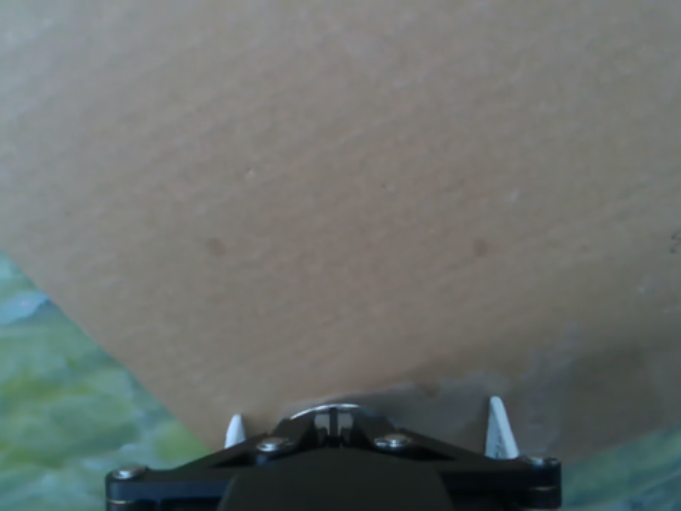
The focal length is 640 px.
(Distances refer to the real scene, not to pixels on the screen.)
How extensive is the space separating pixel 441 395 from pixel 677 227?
11.1cm

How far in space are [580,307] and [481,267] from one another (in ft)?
0.149

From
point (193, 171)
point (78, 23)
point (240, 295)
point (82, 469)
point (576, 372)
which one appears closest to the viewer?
point (78, 23)

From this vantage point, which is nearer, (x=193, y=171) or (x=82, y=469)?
(x=193, y=171)

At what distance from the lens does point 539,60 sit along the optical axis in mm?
190

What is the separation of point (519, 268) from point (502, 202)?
0.098 feet

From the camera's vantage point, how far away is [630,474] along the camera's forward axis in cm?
31.6

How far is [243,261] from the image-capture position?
0.743 ft

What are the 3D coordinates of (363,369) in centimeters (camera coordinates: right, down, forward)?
(0.9, 4.6, 25.9)

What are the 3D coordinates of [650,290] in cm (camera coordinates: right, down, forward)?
(11.6, 1.3, 24.1)

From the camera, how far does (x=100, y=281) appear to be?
0.231 m

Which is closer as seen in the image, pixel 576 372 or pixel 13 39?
pixel 13 39

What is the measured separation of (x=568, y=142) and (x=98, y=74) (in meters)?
0.145

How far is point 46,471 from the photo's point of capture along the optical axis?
0.299 meters

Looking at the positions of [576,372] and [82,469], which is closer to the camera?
[576,372]

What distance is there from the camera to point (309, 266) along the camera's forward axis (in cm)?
22.9

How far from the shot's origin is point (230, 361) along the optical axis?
0.254 meters

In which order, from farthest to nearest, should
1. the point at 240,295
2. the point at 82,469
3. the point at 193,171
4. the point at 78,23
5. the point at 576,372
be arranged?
the point at 82,469, the point at 576,372, the point at 240,295, the point at 193,171, the point at 78,23

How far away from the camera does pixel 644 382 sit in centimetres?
27.0

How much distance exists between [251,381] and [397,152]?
11.5cm

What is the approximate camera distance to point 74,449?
0.291 meters

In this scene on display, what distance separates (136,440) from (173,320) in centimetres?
8.0

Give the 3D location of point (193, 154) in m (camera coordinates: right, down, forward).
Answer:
(-0.046, -0.032, 0.202)
